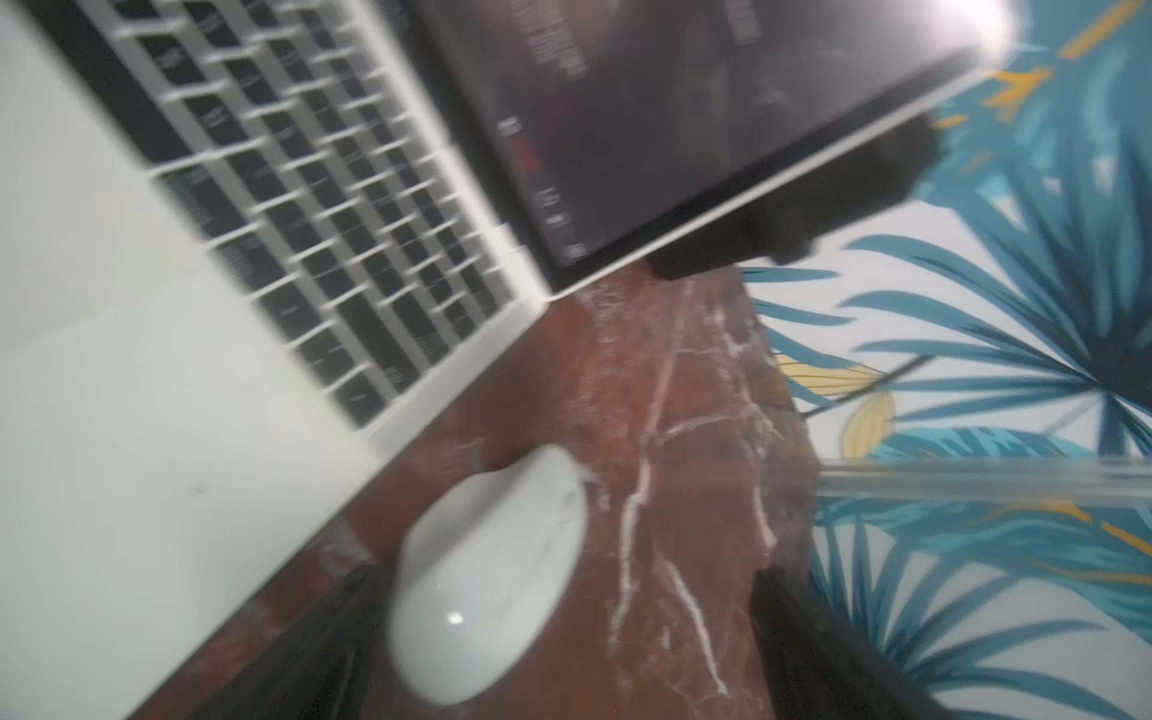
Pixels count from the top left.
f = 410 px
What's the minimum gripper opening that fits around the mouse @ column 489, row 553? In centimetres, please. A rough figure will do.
The real width of the mouse @ column 489, row 553 is roughly 7 centimetres.
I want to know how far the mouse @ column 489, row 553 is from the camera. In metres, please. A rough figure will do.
In camera coordinates, the mouse @ column 489, row 553 has a depth of 0.17 metres.
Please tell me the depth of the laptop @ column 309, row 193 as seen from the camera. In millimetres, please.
In this image, the depth of the laptop @ column 309, row 193 is roughly 158 millimetres.
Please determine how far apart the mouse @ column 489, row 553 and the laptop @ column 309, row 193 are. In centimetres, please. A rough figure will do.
Going straight from the mouse @ column 489, row 553 to the laptop @ column 309, row 193 covers 15 centimetres.
